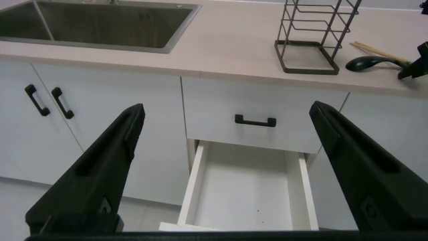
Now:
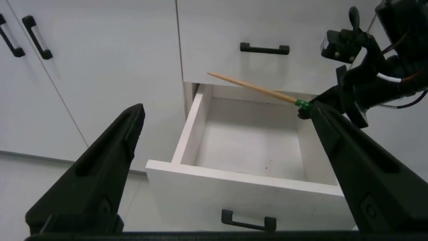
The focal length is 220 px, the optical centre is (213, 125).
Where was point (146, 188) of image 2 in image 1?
[153, 216]
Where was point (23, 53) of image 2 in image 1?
[49, 112]
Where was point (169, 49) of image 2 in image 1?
[175, 116]
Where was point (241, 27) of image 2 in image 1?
[236, 104]
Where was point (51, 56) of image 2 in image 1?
[72, 115]
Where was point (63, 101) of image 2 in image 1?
[81, 147]
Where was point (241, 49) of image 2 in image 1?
[236, 121]
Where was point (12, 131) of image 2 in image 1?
[33, 166]
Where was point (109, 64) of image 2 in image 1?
hidden
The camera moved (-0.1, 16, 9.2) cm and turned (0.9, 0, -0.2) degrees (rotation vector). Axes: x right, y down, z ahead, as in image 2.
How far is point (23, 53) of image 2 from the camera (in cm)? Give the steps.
Match in image 1: (49, 112)
Lens distortion: small
Without the rotation = (49, 112) rotated by (-0.9, 0, 0.2) degrees = (49, 115)
Shift in y = 115 - 53 = 62 px
Pixels from centre = 115 - 125 = -10 px
Depth = (focal length · move down - pixels from centre · move ahead) / shift = (220 · 16 - (-10) · 9.2) / 62 = (3520 - (-92)) / 62 = 3612 / 62 = 58.3 cm
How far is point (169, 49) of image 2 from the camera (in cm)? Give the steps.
Match in image 1: (175, 116)
Lens distortion: small
Without the rotation = (175, 116) rotated by (-0.9, 0, 0.2) degrees = (175, 119)
Shift in y = 119 - 49 = 70 px
Pixels from centre = 119 - 125 = -6 px
Depth = (focal length · move down - pixels from centre · move ahead) / shift = (220 · 16 - (-6) · 9.2) / 70 = (3520 - (-55.2)) / 70 = 3575.2 / 70 = 51.1 cm
